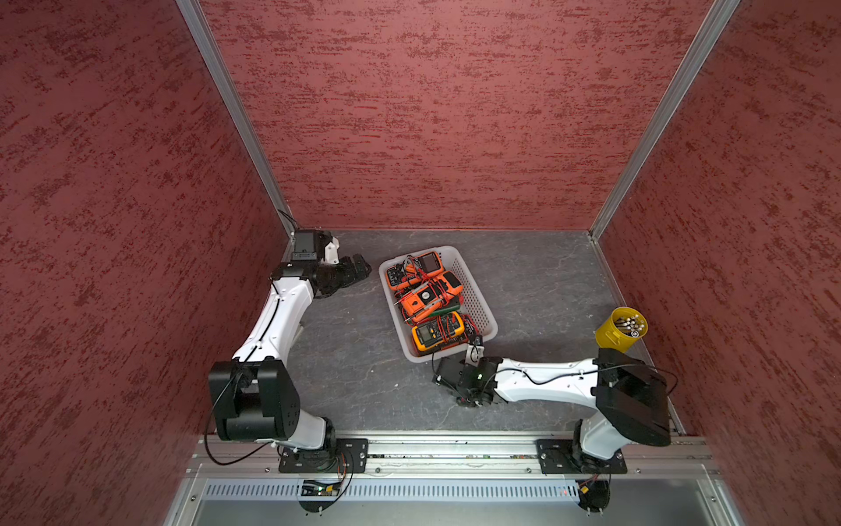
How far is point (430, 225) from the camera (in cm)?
124.6
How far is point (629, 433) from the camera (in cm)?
46.3
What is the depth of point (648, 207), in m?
0.986
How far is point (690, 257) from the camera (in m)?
0.828
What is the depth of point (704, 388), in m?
0.780
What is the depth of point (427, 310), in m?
0.866
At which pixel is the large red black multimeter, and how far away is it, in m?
(460, 328), 0.874 m
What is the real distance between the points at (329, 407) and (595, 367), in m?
0.662
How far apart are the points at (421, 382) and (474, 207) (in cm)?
64.6
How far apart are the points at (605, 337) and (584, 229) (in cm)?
52.6
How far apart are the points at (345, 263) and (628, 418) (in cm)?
61.7
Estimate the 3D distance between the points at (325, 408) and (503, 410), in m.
0.467
